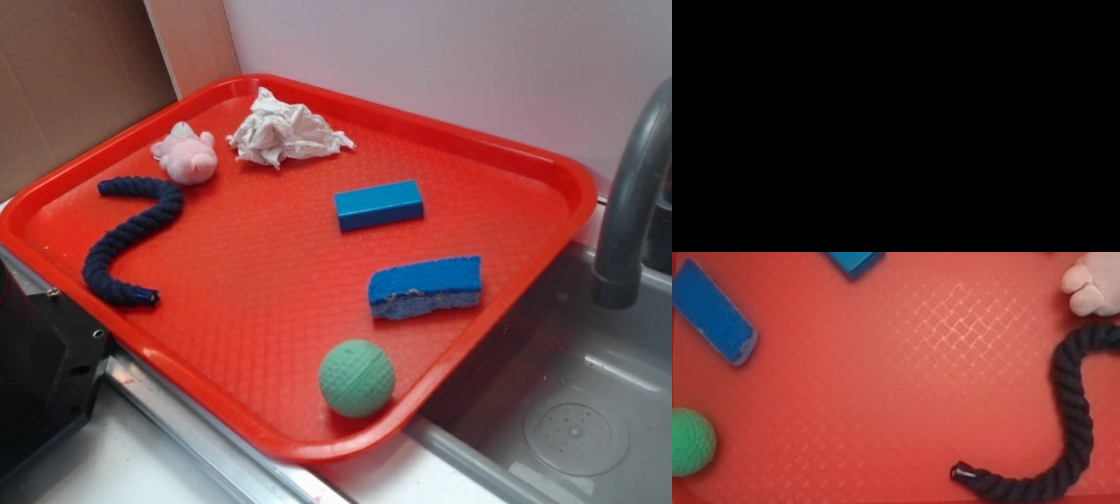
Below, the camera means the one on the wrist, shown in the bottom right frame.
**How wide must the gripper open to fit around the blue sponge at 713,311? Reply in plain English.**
Side to side, the width of the blue sponge at 713,311 is about 1.1 in.

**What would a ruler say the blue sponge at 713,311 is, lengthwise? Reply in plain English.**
The estimated length of the blue sponge at 713,311 is 2.7 in.

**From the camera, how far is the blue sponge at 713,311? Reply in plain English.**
The depth of the blue sponge at 713,311 is 11.0 in.

